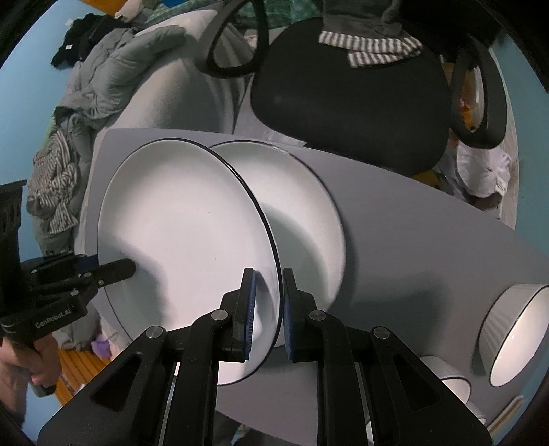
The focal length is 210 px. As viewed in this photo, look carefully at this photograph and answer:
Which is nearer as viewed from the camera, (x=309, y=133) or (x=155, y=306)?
(x=155, y=306)

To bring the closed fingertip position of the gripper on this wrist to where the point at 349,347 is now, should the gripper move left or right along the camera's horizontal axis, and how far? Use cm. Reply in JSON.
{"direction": "right", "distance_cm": 2.7}

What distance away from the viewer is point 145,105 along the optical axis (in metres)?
0.582

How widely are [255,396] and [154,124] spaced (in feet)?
2.599

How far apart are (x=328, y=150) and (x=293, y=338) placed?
40.8 cm

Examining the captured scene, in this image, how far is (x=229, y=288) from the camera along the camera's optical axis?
131mm

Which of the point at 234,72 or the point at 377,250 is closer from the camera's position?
the point at 377,250

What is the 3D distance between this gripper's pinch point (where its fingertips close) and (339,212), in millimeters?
82

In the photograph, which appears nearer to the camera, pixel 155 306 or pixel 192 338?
pixel 192 338

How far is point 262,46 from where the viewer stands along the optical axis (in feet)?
1.330

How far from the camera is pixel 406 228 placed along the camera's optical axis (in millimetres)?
145

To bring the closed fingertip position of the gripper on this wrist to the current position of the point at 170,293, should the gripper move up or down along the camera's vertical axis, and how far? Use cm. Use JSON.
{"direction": "down", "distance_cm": 2.0}

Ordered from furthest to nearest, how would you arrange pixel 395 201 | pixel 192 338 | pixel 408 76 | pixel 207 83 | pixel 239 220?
1. pixel 207 83
2. pixel 408 76
3. pixel 395 201
4. pixel 239 220
5. pixel 192 338

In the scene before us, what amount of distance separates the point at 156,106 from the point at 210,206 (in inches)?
27.49

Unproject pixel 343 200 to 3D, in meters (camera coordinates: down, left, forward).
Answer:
(-0.018, -0.063, 0.163)

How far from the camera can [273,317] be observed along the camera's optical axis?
0.340 ft

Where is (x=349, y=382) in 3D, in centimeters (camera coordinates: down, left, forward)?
(4.6, -2.4, 4.5)

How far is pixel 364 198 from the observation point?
15.7cm

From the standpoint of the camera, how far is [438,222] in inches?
5.26

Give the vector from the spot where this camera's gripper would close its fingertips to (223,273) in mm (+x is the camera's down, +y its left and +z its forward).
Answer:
(-3, 29, 4)

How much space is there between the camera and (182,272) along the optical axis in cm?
14.8

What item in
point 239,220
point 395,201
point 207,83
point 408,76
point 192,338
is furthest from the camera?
point 207,83

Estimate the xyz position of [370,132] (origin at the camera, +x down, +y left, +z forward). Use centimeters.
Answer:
(-17.3, -20.0, 34.3)

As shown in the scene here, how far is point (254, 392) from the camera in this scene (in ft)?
0.659

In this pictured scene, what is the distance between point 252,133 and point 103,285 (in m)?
0.922

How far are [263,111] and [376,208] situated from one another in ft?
1.225

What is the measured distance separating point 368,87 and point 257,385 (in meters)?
0.538
